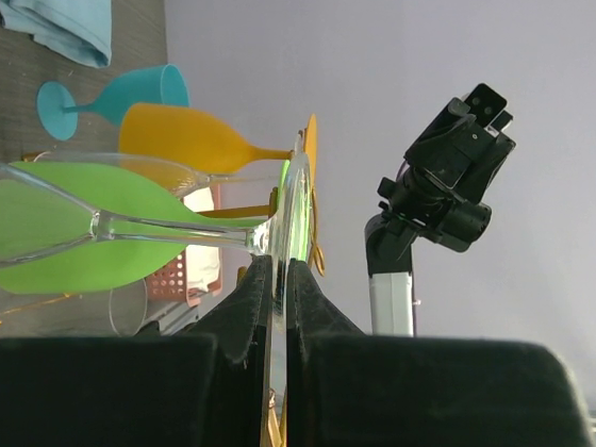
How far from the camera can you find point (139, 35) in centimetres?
75.4

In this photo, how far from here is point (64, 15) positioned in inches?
18.67

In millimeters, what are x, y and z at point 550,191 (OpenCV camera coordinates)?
(511, -66, 856)

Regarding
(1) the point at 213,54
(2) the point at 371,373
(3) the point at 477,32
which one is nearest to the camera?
(2) the point at 371,373

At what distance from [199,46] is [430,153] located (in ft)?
2.23

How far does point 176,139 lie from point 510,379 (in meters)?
0.35

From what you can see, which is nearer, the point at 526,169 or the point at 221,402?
the point at 221,402

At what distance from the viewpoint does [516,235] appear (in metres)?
0.87

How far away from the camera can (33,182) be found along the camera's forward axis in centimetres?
16.9

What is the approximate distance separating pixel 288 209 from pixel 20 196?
4.53 inches

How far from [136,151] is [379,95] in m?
0.65

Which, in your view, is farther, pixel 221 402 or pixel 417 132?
pixel 417 132

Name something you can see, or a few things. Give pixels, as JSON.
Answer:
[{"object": "glass", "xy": [179, 228]}]

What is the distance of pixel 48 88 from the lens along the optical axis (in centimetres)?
50.9

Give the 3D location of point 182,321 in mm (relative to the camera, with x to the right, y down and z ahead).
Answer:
(-246, 209, 881)

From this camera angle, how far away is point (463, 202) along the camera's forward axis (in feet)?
1.66

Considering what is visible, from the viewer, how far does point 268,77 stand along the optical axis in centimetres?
90.6

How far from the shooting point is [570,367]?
0.88m
